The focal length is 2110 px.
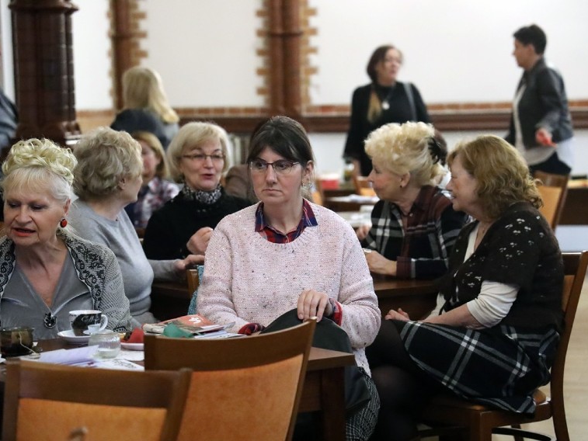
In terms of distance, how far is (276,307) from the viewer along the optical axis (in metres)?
6.20

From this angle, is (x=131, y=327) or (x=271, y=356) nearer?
(x=271, y=356)

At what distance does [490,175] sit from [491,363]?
0.69 m

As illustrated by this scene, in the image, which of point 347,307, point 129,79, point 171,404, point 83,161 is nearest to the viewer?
point 171,404

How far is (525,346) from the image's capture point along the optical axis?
642 centimetres

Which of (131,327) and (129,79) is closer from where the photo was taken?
(131,327)

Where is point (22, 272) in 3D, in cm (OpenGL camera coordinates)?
(-81, -15, -625)

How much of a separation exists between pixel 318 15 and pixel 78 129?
24.3 feet

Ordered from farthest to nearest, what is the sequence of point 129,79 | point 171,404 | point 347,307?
point 129,79 → point 347,307 → point 171,404

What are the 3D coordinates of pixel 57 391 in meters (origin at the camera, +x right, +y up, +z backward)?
(-0.45, -0.32, -3.99)

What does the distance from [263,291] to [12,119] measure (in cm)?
595

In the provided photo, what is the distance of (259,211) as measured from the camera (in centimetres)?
644

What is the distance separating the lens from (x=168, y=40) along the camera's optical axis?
18246 millimetres

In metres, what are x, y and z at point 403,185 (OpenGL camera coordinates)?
(0.43, 0.13, -8.22)

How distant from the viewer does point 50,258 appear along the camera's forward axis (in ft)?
20.9

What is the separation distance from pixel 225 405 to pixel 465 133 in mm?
13534

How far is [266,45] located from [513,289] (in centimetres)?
1196

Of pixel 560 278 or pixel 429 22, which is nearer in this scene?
pixel 560 278

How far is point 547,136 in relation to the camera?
14744mm

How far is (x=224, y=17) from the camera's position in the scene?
59.4 feet

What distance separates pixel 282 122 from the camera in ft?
21.2

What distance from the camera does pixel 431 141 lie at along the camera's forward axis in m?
8.39

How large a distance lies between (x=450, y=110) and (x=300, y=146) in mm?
11390
